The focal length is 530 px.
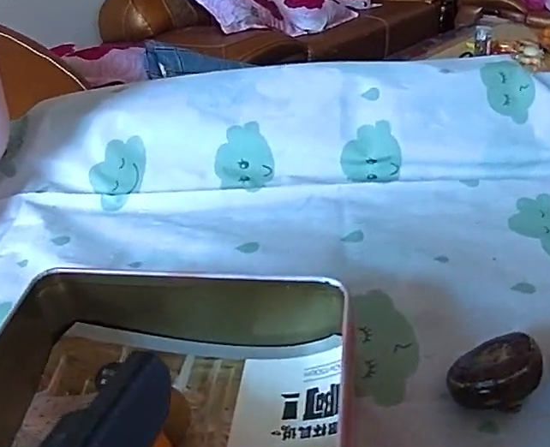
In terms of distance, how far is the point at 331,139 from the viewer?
0.37 metres

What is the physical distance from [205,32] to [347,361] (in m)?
2.13

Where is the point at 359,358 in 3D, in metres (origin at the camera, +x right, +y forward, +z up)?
(0.037, 0.232, -0.062)

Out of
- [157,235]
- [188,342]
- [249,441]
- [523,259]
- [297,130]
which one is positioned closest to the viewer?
[249,441]

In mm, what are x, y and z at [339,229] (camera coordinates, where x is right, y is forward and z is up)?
(40, 321, -3)

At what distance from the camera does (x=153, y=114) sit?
39.1cm

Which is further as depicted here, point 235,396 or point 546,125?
point 546,125

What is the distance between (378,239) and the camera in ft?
1.00

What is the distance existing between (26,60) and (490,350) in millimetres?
1107

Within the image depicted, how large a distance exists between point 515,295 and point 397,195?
4.68 inches

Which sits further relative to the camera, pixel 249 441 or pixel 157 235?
pixel 157 235

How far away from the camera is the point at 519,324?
233 millimetres

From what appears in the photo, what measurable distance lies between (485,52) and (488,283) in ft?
5.32

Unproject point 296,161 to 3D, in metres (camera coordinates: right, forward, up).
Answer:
(0.015, 0.377, 0.045)

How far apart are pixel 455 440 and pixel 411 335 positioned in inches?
2.44

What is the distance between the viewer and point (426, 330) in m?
0.24

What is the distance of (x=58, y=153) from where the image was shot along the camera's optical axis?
390 millimetres

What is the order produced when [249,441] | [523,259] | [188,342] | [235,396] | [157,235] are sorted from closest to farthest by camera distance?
[249,441], [235,396], [188,342], [523,259], [157,235]

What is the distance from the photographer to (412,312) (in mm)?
252

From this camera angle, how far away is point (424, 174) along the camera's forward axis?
0.36 meters

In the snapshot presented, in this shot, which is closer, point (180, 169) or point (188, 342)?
point (188, 342)

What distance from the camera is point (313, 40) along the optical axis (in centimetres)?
223.6

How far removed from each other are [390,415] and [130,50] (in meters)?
1.40
